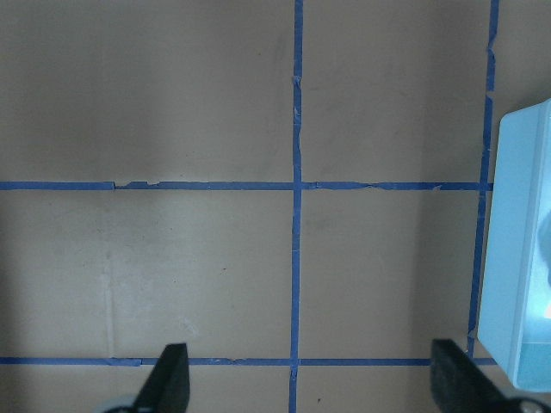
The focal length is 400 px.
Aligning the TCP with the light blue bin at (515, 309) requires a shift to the right.
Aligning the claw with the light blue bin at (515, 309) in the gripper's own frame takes 9.9 inches right and 3.4 inches down.
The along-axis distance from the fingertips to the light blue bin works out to 10.8 inches.
